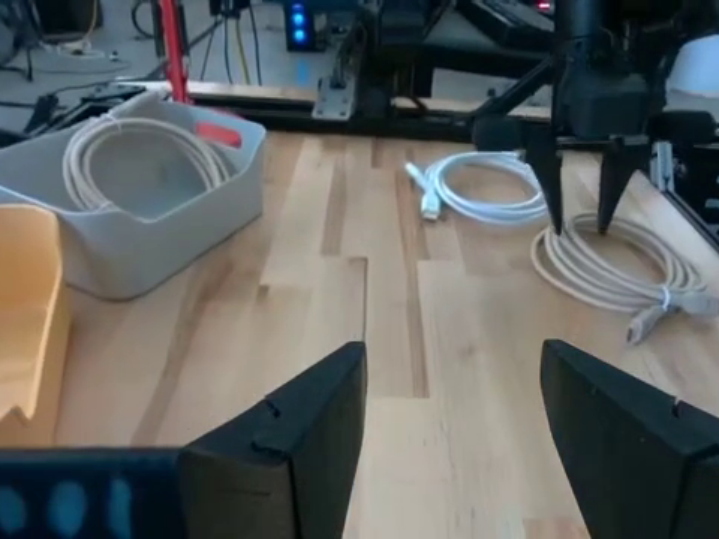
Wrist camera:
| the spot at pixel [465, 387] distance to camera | 32 cm |
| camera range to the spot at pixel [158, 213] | 49 cm |
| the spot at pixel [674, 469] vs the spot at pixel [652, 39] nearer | the spot at pixel [674, 469] |
